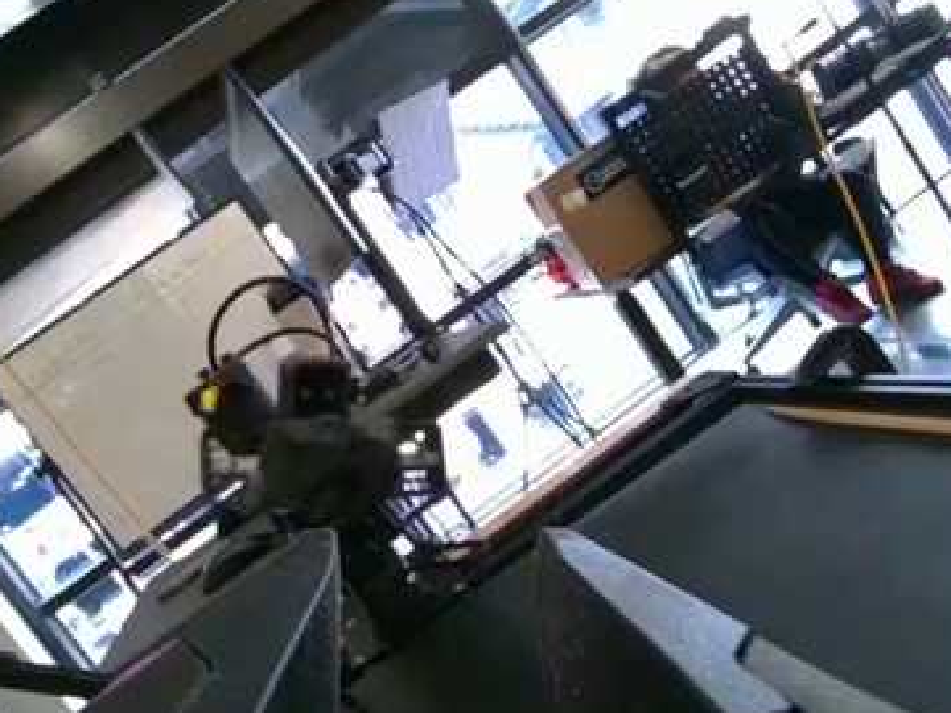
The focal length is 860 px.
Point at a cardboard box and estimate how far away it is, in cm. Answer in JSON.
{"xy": [595, 209], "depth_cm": 238.4}
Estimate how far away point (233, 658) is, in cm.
6.9
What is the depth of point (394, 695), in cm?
67.5
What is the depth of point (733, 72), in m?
2.288
